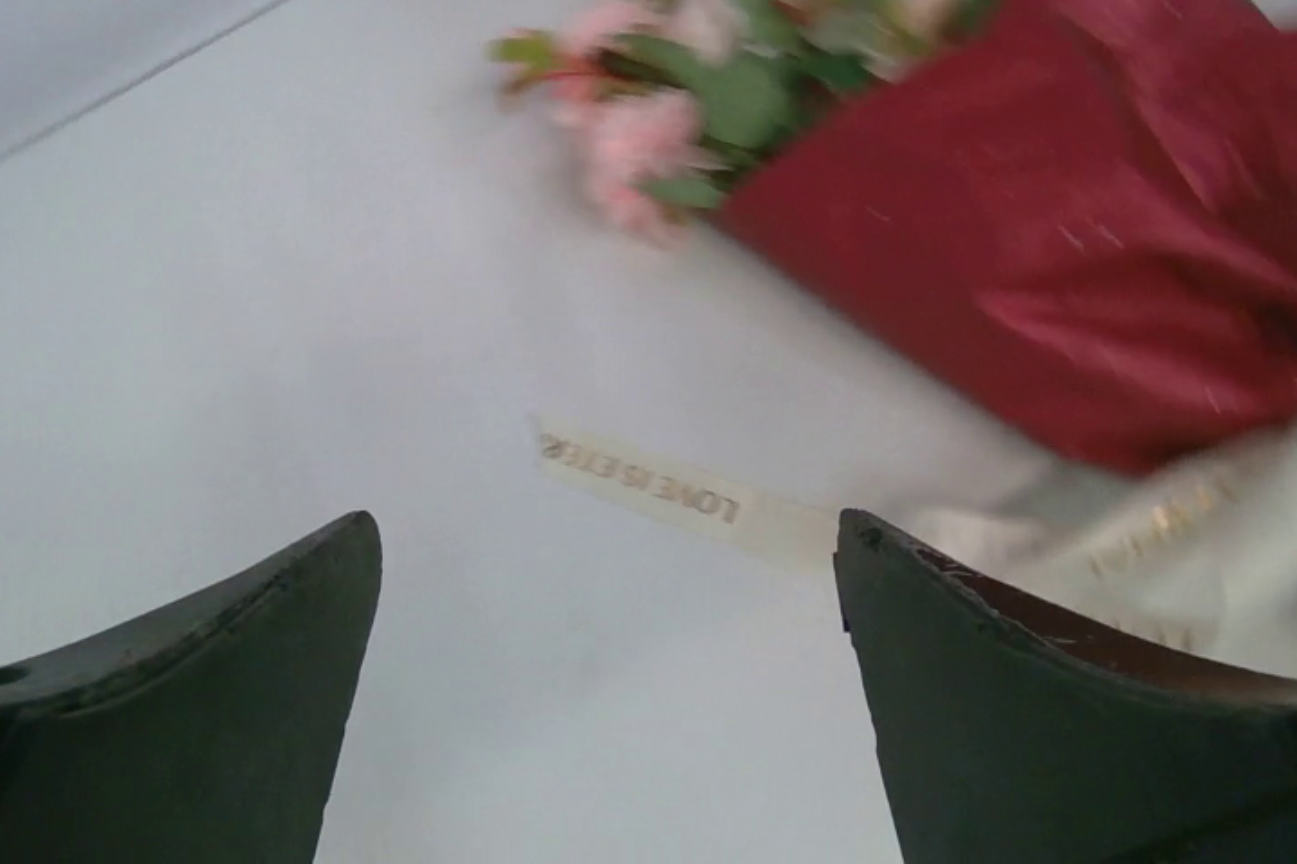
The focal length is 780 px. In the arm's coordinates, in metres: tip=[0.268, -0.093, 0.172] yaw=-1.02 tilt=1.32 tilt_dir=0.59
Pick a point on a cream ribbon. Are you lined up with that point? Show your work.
Cream ribbon: pixel (1196, 558)
Where the gripper would land if it went straight down: (678, 658)
Offset right in the picture ~ 0.162 m
Offset up in the picture ~ 0.015 m
Picture right, in the arm's axes = (cos(yaw), sin(yaw)) = (cos(-1.02), sin(-1.02)) = (0.523, -0.852)
Picture up, in the arm's axes = (-sin(yaw), cos(yaw)) = (0.852, 0.523)
Move = offset right * picture right + offset up * picture up = 0.162 * (0.523, -0.852) + 0.015 * (0.852, 0.523) = (0.098, -0.130) m
Target = tip + move = (0.268, -0.093) + (0.098, -0.130) = (0.366, -0.223) m
Distance to move = sqrt(0.098**2 + (-0.130)**2) = 0.163 m
Lined up (within 0.02 m)? 0.163 >= 0.02, so no
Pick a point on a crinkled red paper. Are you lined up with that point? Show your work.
Crinkled red paper: pixel (1079, 213)
Where the gripper would land if it went straight down: (678, 658)
Offset right in the picture ~ 0.145 m
Offset up in the picture ~ 0.126 m
Picture right, in the arm's axes = (cos(yaw), sin(yaw)) = (cos(-1.02), sin(-1.02)) = (0.523, -0.852)
Picture up, in the arm's axes = (-sin(yaw), cos(yaw)) = (0.852, 0.523)
Move = offset right * picture right + offset up * picture up = 0.145 * (0.523, -0.852) + 0.126 * (0.852, 0.523) = (0.183, -0.058) m
Target = tip + move = (0.268, -0.093) + (0.183, -0.058) = (0.451, -0.151) m
Distance to move = sqrt(0.183**2 + (-0.058)**2) = 0.192 m
Lined up (within 0.02 m)? 0.192 >= 0.02, so no
